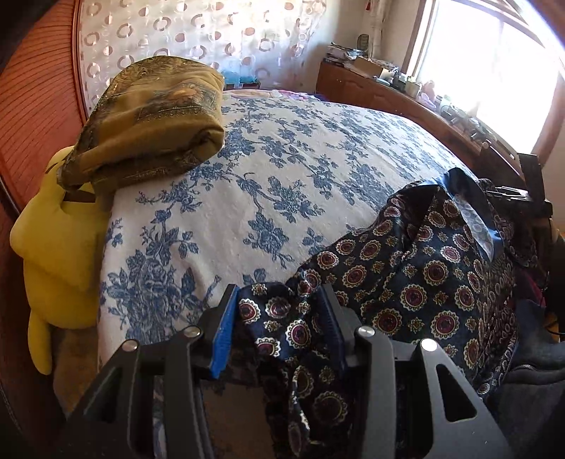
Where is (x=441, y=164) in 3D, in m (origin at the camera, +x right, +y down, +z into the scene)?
(0.327, -0.143, 0.335)

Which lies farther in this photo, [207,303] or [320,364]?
[207,303]

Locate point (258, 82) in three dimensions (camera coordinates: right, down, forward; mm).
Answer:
(-208, -1400, 1618)

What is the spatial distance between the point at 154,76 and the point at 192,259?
1.078 ft

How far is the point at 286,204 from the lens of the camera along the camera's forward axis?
0.188m

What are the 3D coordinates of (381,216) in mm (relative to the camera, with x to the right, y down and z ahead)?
(86, -16, 171)

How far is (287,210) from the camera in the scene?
183 millimetres

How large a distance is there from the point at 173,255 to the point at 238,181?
0.094 meters

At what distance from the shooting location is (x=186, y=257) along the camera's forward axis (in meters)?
0.140

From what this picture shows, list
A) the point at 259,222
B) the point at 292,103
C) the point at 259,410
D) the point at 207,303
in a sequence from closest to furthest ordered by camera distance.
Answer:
the point at 259,410, the point at 207,303, the point at 259,222, the point at 292,103

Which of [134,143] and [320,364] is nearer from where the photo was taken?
[320,364]

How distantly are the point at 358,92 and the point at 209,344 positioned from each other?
81.37 inches

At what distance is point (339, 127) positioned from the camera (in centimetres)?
32.3

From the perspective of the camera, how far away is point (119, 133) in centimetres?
15.5

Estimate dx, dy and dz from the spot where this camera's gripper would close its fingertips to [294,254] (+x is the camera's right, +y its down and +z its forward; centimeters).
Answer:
(1.0, -2.1, 2.6)

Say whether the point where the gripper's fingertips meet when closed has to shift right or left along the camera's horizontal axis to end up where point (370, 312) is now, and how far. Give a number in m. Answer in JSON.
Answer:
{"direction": "right", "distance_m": 0.057}

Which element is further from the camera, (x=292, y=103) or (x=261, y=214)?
(x=292, y=103)

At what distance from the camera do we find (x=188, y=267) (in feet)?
0.447

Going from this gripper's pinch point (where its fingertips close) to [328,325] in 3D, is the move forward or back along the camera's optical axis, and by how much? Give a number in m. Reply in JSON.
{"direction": "back", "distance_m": 0.044}

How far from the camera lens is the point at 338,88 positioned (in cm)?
171.6

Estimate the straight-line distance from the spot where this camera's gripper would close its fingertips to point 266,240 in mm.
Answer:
44

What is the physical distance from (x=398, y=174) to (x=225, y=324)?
11.16 inches

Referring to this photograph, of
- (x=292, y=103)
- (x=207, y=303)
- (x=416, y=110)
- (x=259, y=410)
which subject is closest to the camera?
(x=259, y=410)

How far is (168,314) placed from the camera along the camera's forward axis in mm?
114

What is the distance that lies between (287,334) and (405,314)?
0.261 feet

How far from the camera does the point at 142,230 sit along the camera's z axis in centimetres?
14.6

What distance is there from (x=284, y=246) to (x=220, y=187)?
0.271 feet
